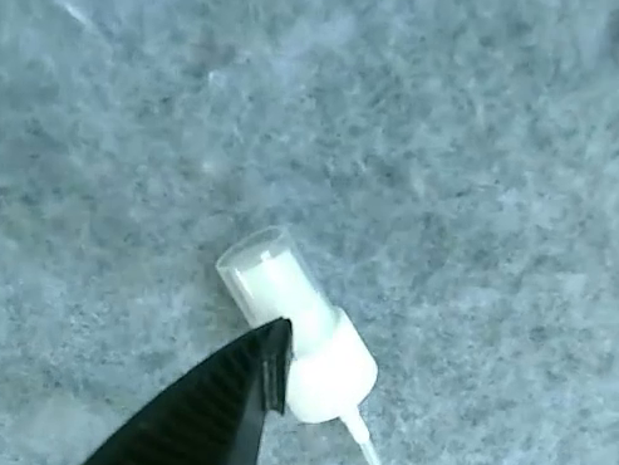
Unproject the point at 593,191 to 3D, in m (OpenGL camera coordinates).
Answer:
(0.063, 0.009, -0.124)

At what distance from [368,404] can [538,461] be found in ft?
0.173

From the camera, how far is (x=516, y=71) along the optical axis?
0.114 m

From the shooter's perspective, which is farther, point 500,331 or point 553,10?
point 500,331

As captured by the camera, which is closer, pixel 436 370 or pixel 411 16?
pixel 411 16

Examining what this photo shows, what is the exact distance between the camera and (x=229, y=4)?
108mm

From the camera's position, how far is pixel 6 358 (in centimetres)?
13.8

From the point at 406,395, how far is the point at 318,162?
66 mm

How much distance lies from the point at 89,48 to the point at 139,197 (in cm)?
3.1

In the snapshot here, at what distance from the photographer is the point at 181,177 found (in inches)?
4.78

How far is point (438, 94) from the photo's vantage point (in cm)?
11.5

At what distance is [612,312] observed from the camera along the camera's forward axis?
0.137 m

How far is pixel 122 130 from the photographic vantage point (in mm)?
117

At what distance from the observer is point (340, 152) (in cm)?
12.0

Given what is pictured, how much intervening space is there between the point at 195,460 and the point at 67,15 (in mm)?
83

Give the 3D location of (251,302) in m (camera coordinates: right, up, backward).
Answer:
(-0.013, -0.016, -0.127)

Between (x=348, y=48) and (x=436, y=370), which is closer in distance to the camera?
(x=348, y=48)

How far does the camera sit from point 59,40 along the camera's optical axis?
11.1 cm

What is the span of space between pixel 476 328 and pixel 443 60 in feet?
0.212

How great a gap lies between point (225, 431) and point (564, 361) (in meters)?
0.093

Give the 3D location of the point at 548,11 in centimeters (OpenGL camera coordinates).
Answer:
(4.7, 4.3, -11.0)
